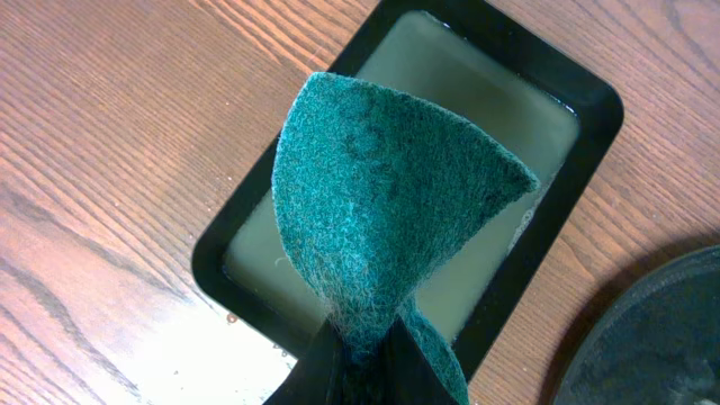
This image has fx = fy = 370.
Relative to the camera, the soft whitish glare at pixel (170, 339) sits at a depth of 250 millimetres.
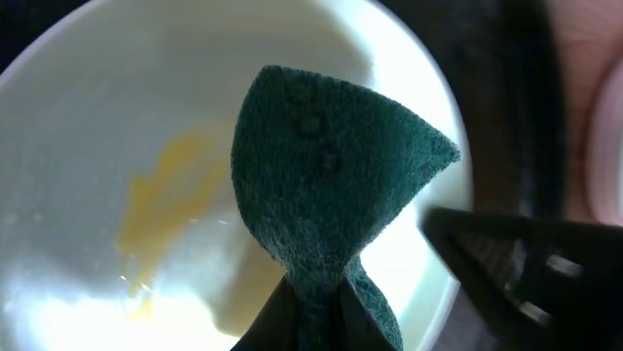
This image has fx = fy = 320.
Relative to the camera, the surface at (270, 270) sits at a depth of 132 millimetres.
